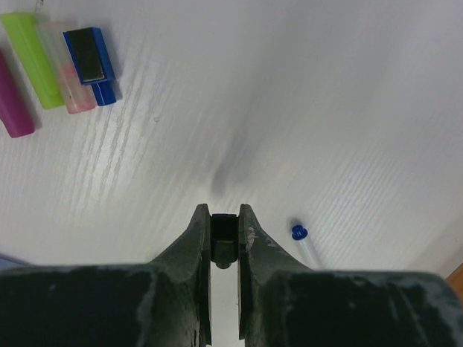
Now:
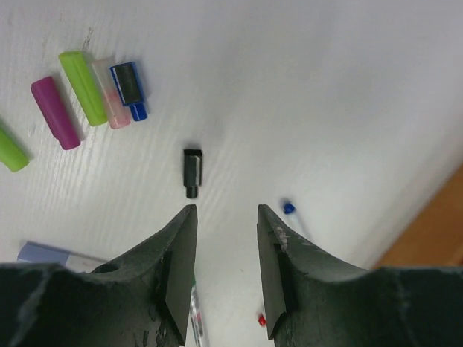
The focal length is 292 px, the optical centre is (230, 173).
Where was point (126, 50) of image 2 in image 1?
[91, 13]
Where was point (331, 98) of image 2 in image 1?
[361, 89]
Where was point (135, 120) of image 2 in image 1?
[99, 103]
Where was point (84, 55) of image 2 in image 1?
[36, 17]
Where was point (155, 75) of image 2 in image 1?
[128, 48]
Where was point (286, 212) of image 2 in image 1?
[295, 237]
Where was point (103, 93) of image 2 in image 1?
[58, 67]
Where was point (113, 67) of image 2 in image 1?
[67, 33]
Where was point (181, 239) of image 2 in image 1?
on the gripper
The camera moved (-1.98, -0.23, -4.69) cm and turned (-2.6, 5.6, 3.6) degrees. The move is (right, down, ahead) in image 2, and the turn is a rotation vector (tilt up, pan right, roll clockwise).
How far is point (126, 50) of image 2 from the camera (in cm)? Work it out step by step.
In image 1: (91, 13)
Lens distortion: small
With the camera's turn undone = (91, 13) rotated by (2.6, -5.6, -3.6) degrees = (38, -4)
Shift in x = 38 - 126 = -88 px
Pixels from centre = 38 - 230 = -192 px
Depth = (focal length × move right - pixels from centre × move ahead) / shift = (292 × (-1.98) - (-192) × (-4.69)) / (-88) = (-578.16 - 900.48) / (-88) = -1478.64 / (-88) = 16.8 cm
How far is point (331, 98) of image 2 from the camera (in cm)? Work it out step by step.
In image 1: (361, 89)
Lens distortion: small
With the camera's turn undone = (361, 89) rotated by (2.6, -5.6, -3.6) degrees = (324, 71)
Shift in y = 71 - 98 = -27 px
Pixels from centre = 71 - 173 = -102 px
Depth = (focal length × move down - pixels from centre × move ahead) / shift = (292 × (-0.23) - (-102) × (-4.69)) / (-27) = (-67.16 - 478.38) / (-27) = -545.54 / (-27) = 20.2 cm
